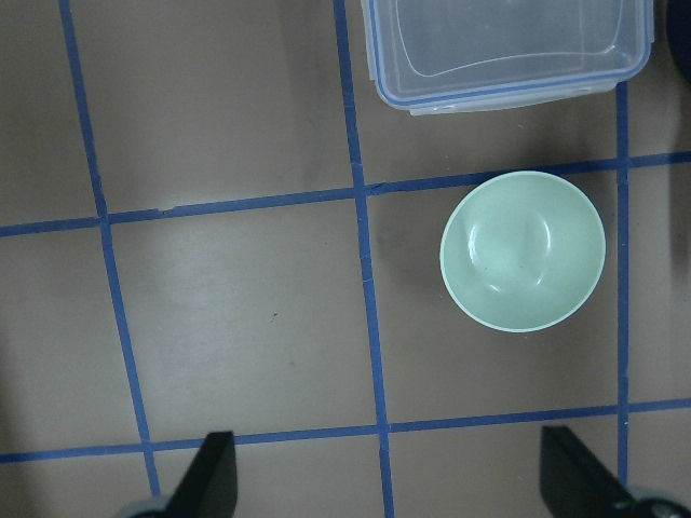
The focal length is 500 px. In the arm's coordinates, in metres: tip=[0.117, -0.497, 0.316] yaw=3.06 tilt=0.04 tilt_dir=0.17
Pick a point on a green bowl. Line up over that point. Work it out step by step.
Green bowl: pixel (522, 256)
Spot straight below the gripper: (374, 278)
Offset right in the picture: about 0.136 m
Offset up in the picture: about 0.019 m
Picture right, in the arm's axes = (cos(yaw), sin(yaw)) = (cos(3.06), sin(3.06)) = (-0.997, 0.082)
Picture up, in the arm's axes = (-sin(yaw), cos(yaw)) = (-0.082, -0.997)
Move = offset right * picture right + offset up * picture up = 0.136 * (-0.997, 0.082) + 0.019 * (-0.082, -0.997) = (-0.137, -0.008) m
New position = tip + move = (0.117, -0.497) + (-0.137, -0.008) = (-0.020, -0.505) m
Distance to move = sqrt((-0.137)^2 + (-0.008)^2) = 0.137 m
Lined up already (within 0.02 m)? 0.137 >= 0.02, so no
